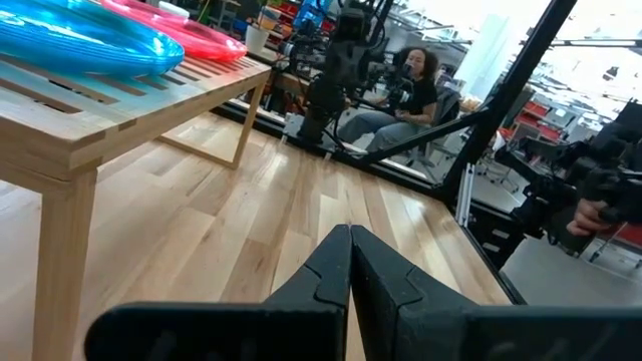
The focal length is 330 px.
Which of the two, the point at (114, 132) or the point at (91, 275), is further from the camera? Reply in plain English.
Given the point at (114, 132) and the point at (91, 275), the farther one from the lens is the point at (91, 275).
does the point at (210, 231) sit further than 0.2m away from the lens
yes
Which is at less depth: the point at (447, 199) or the point at (492, 285)? Reply in plain English.
Of the point at (492, 285) and the point at (447, 199), the one nearer the lens is the point at (492, 285).
So how far away from us is the point at (397, 270) in this picture, in m? Reply in plain English.
Measured from the camera, the point at (397, 270) is 0.072m away.
In this photo, does the point at (229, 15) lie less than 2.7m from the point the shot was taken from?
no
Give me the direct distance from the point at (114, 132) to the point at (229, 15). Give it in m. Reply in plain English.
distance from the point at (114, 132) to the point at (229, 15) is roughly 5.755m
how far is it the point at (397, 270) to the point at (91, 275)
Give it in m. Reply in plain English.
The straight-line distance between the point at (397, 270) and the point at (91, 275) is 0.294m.
Roughly how far is the point at (210, 231) from the point at (492, 285) in the actual scene, in m? Reply in plain English.
The straight-line distance between the point at (210, 231) and the point at (492, 285) is 0.442m.
